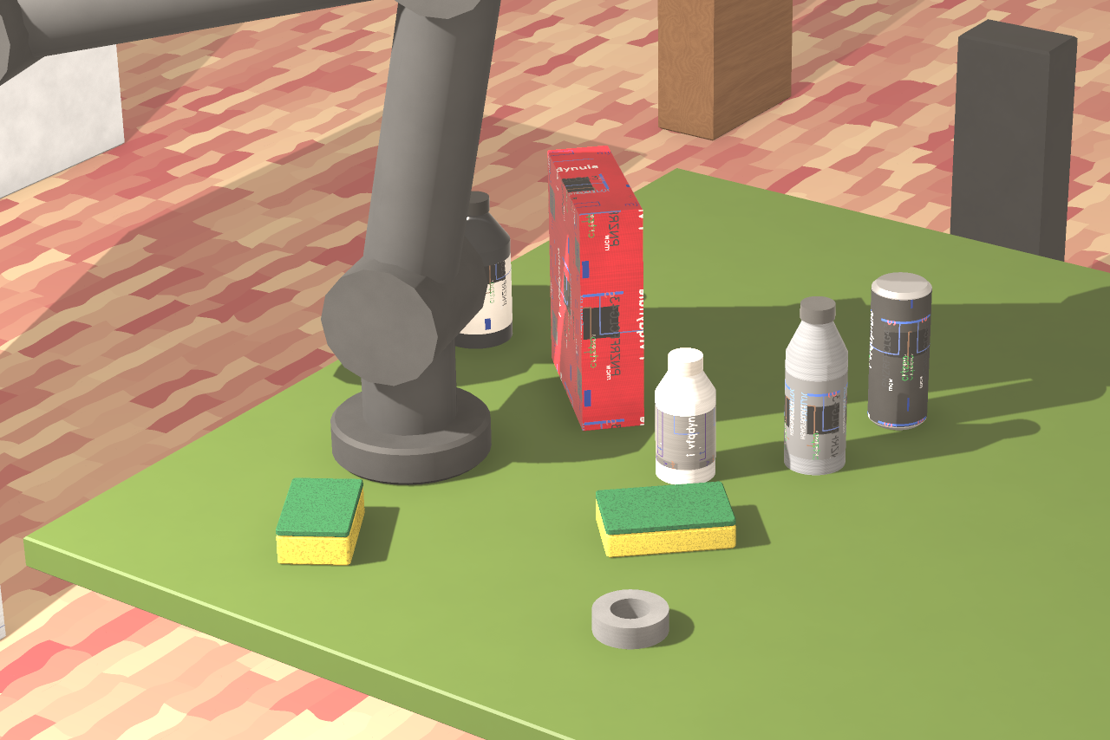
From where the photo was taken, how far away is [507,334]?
112.68 inches

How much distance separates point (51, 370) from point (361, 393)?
2161 mm

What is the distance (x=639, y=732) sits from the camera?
7.347 feet

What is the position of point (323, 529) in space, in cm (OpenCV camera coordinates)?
(-18.9, 13.0, 246.5)

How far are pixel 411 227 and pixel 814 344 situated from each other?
0.357m

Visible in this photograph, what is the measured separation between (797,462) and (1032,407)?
0.823ft

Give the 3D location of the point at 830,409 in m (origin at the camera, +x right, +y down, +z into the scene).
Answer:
(0.236, 0.034, 2.580)

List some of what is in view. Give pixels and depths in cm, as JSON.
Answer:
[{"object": "box", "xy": [597, 287], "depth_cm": 263.1}, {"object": "bottle", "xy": [685, 420], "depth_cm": 256.5}]

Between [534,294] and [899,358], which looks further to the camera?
[534,294]

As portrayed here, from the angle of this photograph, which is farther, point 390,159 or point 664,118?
point 664,118

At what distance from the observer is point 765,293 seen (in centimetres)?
295.4

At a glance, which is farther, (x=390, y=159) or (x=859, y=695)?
(x=390, y=159)

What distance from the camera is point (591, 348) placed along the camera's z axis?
2656 millimetres

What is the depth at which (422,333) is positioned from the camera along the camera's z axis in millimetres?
2538

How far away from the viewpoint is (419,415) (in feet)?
8.543

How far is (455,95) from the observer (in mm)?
2465

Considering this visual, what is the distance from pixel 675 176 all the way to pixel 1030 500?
798 mm

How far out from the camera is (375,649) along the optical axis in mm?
2355
